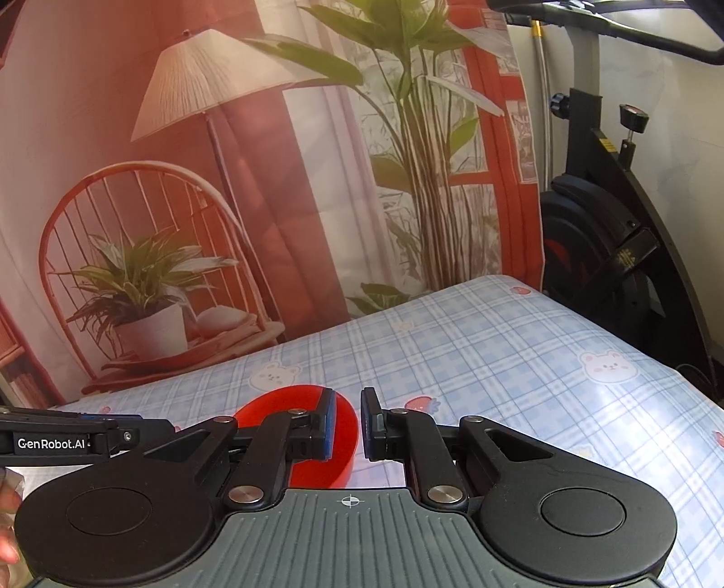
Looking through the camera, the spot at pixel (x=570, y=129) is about 46 cm away.
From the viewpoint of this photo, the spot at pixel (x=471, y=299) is 41 cm away.
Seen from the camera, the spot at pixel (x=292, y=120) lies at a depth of 41 cm.
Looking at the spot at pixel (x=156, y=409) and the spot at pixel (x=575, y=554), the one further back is the spot at pixel (x=156, y=409).
